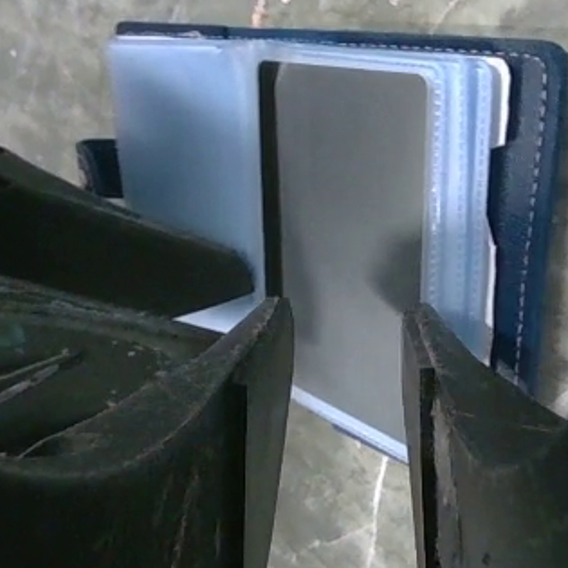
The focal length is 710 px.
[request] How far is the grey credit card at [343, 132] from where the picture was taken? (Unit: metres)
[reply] 0.159 m
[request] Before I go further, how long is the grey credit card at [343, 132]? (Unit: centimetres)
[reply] 8.9 cm
